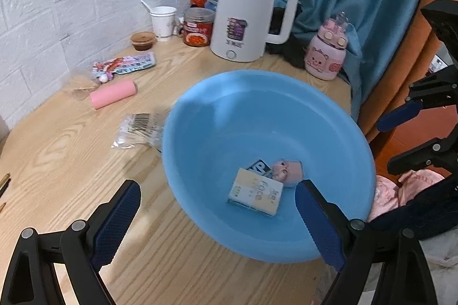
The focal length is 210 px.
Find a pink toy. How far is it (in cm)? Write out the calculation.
Position in the image: (289, 170)
Edge pixels: (287, 160), (287, 186)
Apparent size = 186 − 160 = 26 px
Physical size ≈ 3.5 cm
Distance = focal length × physical size ÷ apparent size = 210 × 3.5 ÷ 26 = 28.3 cm
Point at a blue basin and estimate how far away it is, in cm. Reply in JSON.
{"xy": [218, 105], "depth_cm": 29.0}
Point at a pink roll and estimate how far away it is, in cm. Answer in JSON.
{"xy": [113, 95], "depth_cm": 34.3}
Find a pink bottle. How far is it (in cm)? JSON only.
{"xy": [326, 52], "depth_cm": 44.0}
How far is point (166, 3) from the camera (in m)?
0.534
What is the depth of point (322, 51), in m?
0.446
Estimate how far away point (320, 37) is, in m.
0.444
